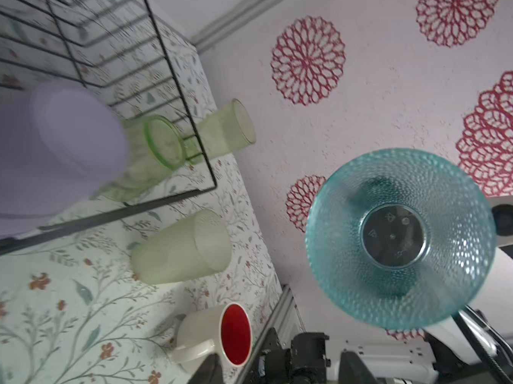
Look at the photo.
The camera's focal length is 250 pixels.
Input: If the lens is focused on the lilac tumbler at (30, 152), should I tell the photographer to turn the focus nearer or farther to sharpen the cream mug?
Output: farther
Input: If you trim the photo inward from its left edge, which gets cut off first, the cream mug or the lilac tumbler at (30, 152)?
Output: the lilac tumbler
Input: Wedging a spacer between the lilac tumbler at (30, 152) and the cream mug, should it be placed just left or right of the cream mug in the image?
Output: left
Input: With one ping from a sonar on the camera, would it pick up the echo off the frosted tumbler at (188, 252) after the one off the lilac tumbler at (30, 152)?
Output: yes
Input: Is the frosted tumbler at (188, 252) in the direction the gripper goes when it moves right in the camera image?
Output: no
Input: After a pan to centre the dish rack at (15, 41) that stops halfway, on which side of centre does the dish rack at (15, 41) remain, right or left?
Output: left
